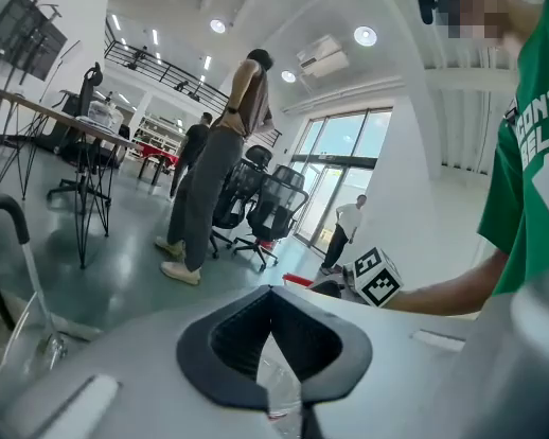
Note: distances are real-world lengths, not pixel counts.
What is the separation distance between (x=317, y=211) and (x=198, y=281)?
390.1 centimetres

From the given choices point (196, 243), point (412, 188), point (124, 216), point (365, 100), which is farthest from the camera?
point (365, 100)

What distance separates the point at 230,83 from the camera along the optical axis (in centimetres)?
472.1

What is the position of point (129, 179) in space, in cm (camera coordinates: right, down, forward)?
(-265.2, -69.9, 227.1)

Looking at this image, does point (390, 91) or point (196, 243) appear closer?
point (196, 243)

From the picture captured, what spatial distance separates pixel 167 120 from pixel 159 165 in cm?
329.3

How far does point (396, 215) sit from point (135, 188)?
14.922ft

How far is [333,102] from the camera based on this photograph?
4418mm

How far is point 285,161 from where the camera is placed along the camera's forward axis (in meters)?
5.867

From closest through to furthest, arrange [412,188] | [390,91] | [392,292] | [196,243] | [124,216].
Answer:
[392,292], [196,243], [124,216], [412,188], [390,91]

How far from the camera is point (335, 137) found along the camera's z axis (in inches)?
180.00

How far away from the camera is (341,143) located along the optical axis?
14.084ft

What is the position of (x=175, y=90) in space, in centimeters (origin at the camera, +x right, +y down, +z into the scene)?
(-317.9, -411.5, 372.2)

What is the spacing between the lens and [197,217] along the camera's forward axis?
3.145ft

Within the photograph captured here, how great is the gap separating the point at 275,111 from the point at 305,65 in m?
2.886

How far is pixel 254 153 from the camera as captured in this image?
1.401 metres

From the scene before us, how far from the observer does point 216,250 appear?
154.6 centimetres

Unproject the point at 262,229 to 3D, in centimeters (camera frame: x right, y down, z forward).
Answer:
(-13.2, 11.0, 172.5)

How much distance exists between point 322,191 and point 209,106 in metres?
4.863

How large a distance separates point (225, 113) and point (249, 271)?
141.2 centimetres

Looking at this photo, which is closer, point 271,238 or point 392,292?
point 392,292

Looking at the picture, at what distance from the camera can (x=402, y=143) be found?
264.3cm
